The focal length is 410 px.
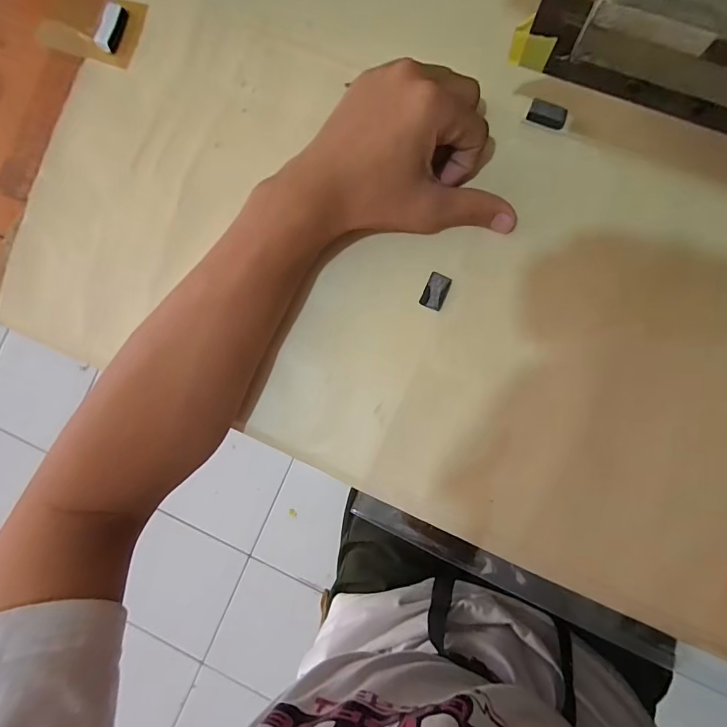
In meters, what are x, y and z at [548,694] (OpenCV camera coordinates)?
(0.183, 0.328, 0.401)

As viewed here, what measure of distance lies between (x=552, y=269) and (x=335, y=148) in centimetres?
15.2

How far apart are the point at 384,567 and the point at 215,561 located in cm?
82.5

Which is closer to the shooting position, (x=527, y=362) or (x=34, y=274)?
(x=527, y=362)

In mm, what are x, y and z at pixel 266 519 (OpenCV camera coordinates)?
(-270, 438, 1145)

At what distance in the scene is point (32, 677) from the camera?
0.560 feet

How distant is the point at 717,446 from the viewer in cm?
24.9

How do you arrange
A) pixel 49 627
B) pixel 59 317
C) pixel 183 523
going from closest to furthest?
pixel 49 627 < pixel 59 317 < pixel 183 523

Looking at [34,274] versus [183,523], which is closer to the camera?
[34,274]

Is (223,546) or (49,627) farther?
(223,546)

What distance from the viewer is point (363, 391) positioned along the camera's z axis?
10.67 inches

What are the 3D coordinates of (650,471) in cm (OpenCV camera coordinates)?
(17.6, 6.6, 25.0)

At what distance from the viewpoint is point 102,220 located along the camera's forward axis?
30.2 cm

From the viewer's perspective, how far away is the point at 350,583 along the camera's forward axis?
0.523m

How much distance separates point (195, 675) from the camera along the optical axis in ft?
3.803

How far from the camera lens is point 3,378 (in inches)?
53.39

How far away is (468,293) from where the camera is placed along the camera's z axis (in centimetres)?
26.6

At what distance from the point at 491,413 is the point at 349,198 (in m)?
0.157

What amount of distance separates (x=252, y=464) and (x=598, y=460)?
1017 millimetres

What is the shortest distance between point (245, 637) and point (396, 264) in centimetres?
125.1

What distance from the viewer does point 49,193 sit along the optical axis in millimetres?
306

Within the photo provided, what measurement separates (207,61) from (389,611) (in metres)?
0.545

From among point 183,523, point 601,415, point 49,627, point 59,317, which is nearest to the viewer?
point 49,627
